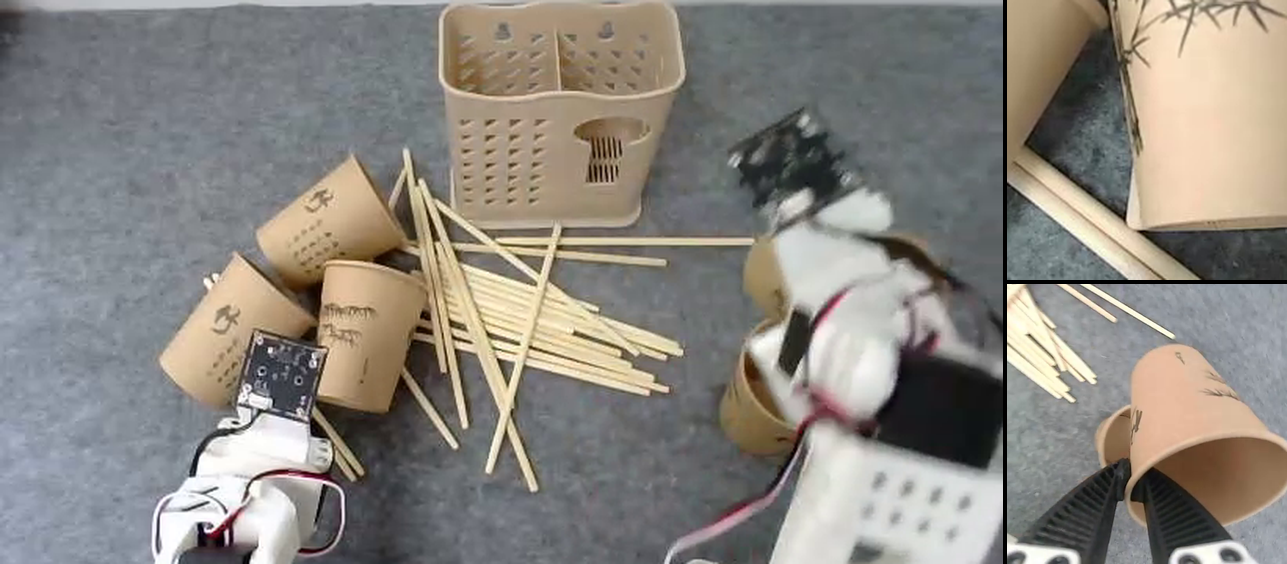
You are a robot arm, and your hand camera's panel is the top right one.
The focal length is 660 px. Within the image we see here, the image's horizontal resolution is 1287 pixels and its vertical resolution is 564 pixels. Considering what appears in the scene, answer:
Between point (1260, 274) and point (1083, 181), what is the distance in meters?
0.053

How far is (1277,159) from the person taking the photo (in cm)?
11.5

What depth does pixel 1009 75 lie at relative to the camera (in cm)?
13.7

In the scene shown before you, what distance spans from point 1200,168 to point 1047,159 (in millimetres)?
72

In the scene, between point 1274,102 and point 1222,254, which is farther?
point 1222,254

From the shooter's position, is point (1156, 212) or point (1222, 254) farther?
point (1222, 254)

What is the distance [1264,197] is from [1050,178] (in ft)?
0.246

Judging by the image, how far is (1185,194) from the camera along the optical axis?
0.398ft

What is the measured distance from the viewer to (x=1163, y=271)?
0.160 meters

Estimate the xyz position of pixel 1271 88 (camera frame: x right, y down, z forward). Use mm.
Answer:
(22, -9, 116)

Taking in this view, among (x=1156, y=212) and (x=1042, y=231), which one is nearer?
(x=1156, y=212)

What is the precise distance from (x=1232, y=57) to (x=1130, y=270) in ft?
0.224

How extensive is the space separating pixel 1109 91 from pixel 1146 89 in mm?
58

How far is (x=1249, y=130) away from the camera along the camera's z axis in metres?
0.116

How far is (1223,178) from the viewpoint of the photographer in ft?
0.385

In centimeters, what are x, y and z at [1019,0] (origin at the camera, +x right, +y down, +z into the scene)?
(-2.5, -2.7, 13.1)

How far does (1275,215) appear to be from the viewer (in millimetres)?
115

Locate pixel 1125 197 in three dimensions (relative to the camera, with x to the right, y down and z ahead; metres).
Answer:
(-0.006, 0.015, 0.174)

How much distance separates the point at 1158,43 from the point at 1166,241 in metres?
0.062

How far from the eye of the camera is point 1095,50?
0.629 ft

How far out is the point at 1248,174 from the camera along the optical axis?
116 mm
